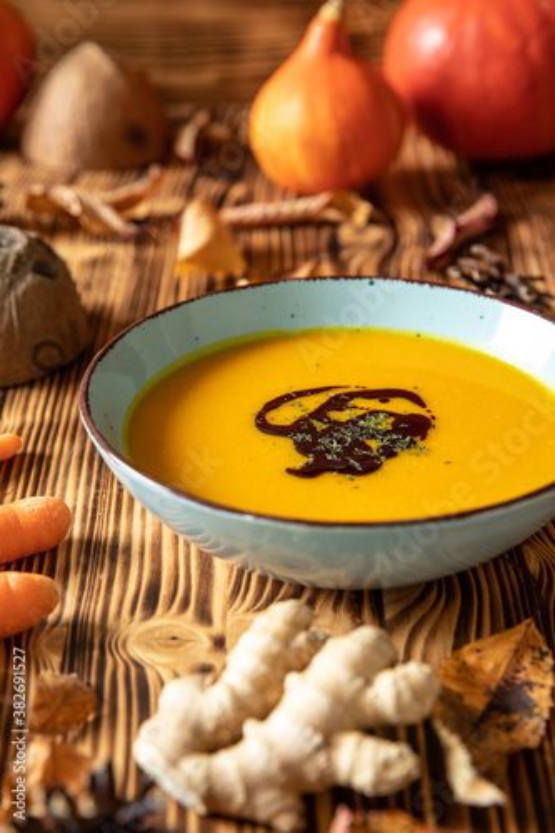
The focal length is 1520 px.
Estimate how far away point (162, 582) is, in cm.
64.9
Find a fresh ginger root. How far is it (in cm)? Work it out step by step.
Pixel: (232, 690)
Edge pixels: (142, 763), (312, 618)
Span in pixels = √((312 − 142)² + (763 − 618)²) = 223 px
Actual span ≈ 8.2 cm
Depth = focal length × actual span ÷ span in pixels = 1520 × 8.2 ÷ 223 = 55.9 cm
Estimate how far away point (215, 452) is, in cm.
66.8
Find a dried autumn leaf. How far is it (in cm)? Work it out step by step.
Pixel: (497, 695)
Edge pixels: (477, 770), (525, 620)
Span in pixels = √((525 − 477)² + (770 − 620)²) = 157 px
Actual span ≈ 6.0 cm
Depth = focal length × actual span ÷ span in pixels = 1520 × 6.0 ÷ 157 = 58.1 cm
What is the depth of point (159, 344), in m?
0.74
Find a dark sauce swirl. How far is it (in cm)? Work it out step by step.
Pixel: (349, 432)
Edge pixels: (260, 430), (432, 425)
Span in pixels = √((432 − 260)² + (430 − 425)²) = 172 px
Actual span ≈ 7.6 cm
Depth = focal length × actual span ÷ span in pixels = 1520 × 7.6 ÷ 172 = 67.2 cm
